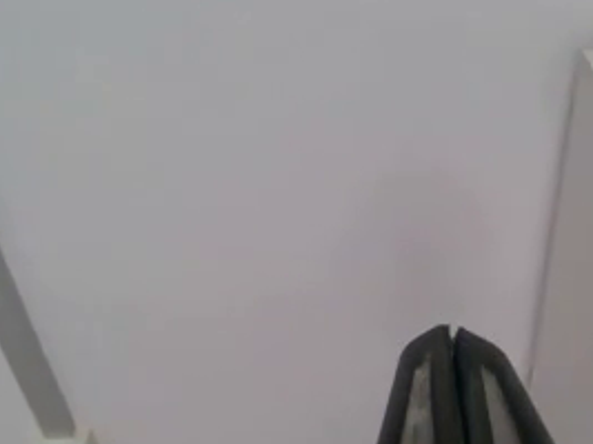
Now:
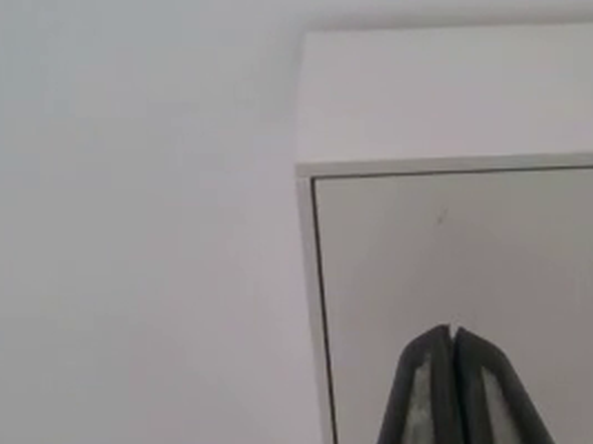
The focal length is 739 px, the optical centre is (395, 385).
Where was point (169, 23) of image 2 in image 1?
[433, 37]
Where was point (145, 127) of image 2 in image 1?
[384, 146]
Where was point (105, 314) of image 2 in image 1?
[303, 336]
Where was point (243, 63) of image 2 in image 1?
[501, 79]
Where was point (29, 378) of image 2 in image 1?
[213, 399]
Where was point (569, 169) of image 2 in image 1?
out of view
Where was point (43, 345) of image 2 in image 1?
[233, 367]
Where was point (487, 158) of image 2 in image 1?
out of view
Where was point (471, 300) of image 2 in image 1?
out of view
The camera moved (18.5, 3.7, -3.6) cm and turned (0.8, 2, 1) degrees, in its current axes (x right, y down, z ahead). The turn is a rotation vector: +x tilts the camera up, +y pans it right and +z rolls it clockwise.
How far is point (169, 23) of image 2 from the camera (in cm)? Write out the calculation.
Same point in image 1: (433, 37)
Lens distortion: small
Corrected for the turn = (433, 37) rotated by (-0.8, -2, -1) degrees = (401, 49)
Parallax in x = 401 - 169 = 232 px
Pixels from centre = 401 - 395 = 6 px
Depth = (focal length * move right - pixels from centre * move ahead) / parallax = (739 * 18.5 - 6 * (-3.6)) / 232 = (13671.5 - (-21.6)) / 232 = 13693.1 / 232 = 59.0 cm
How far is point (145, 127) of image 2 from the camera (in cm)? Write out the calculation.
Same point in image 1: (384, 146)
Lens distortion: small
Corrected for the turn = (384, 146) rotated by (-0.8, -2, -1) degrees = (354, 158)
Parallax in x = 354 - 145 = 209 px
Pixels from centre = 354 - 395 = -41 px
Depth = (focal length * move right - pixels from centre * move ahead) / parallax = (739 * 18.5 - (-41) * (-3.6)) / 209 = (13671.5 - 147.6) / 209 = 13523.9 / 209 = 64.7 cm
